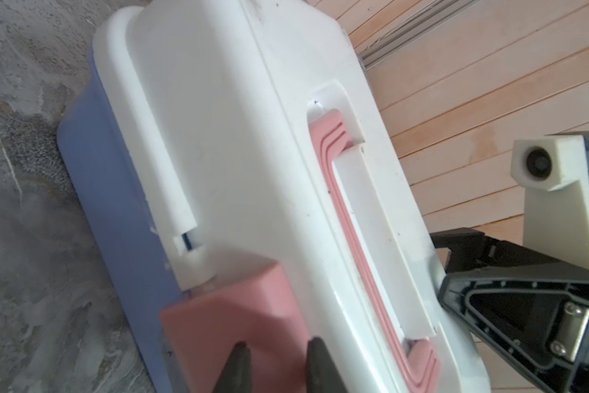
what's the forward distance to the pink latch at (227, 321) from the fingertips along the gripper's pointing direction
0.8cm

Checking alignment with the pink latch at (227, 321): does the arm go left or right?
left

